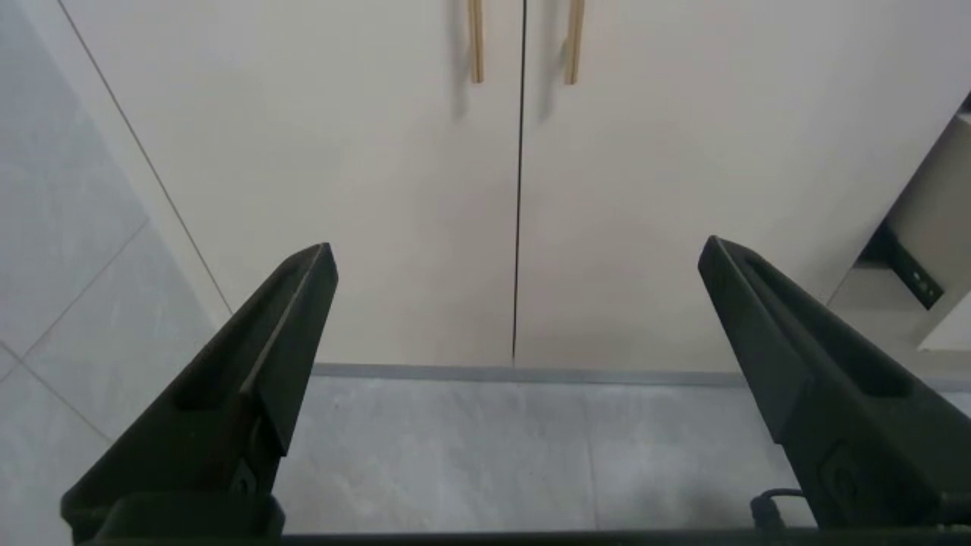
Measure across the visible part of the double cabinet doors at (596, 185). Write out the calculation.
Real span ~ 76.5 cm
Opposite edges: (164, 185), (903, 185)
Apparent span = 903 - 164 = 739 px
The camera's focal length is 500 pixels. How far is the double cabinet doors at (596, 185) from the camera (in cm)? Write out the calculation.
Depth = focal length * real span / apparent span = 500 * 76.5 / 739 = 51.8 cm
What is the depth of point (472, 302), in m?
0.64
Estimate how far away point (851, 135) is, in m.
0.45
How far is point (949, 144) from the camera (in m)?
0.45
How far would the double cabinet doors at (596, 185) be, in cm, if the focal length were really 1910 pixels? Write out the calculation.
Depth = focal length * real span / apparent span = 1910 * 76.5 / 739 = 197.7 cm
